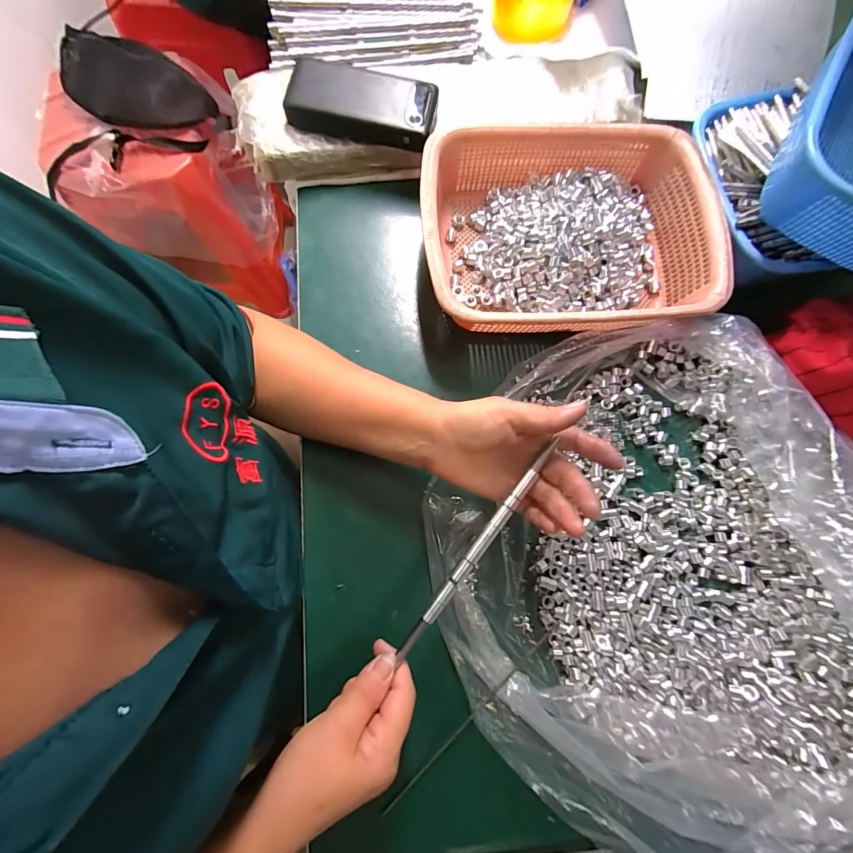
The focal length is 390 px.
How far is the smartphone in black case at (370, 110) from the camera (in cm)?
41.2
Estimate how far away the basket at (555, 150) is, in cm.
40.4
